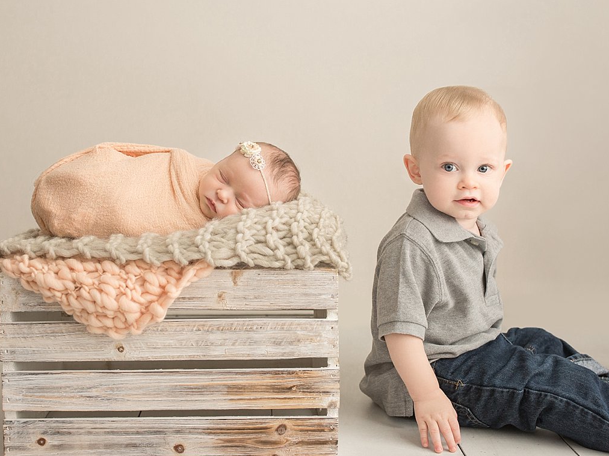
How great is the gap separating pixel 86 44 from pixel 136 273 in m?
1.53

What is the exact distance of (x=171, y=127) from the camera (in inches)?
111

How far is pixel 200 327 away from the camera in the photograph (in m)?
1.54

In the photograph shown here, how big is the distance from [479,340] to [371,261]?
1091 mm

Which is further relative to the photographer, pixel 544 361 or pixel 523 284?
pixel 523 284

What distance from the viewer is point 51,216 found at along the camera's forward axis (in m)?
1.61

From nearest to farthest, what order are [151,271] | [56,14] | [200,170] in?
[151,271]
[200,170]
[56,14]

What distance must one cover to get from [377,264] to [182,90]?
1.28 m

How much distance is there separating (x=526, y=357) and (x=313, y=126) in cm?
129

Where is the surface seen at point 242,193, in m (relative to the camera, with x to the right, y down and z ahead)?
(-0.12, -0.07, 1.69)

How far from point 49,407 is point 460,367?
0.78 metres

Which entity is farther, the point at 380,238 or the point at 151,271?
the point at 380,238

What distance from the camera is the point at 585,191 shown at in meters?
2.87

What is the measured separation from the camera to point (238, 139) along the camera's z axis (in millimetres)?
2794

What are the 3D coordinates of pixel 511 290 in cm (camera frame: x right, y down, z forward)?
(67, 20, 284)

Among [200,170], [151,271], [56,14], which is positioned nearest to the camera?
[151,271]

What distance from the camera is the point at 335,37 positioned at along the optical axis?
9.26 feet

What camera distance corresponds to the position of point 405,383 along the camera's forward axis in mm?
1682

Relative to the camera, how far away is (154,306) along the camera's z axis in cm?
148

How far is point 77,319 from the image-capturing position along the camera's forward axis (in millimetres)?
1511

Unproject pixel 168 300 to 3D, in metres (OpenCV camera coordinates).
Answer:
(-0.23, 0.12, 1.48)

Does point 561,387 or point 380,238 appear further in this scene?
point 380,238

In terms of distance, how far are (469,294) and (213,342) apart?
53 centimetres
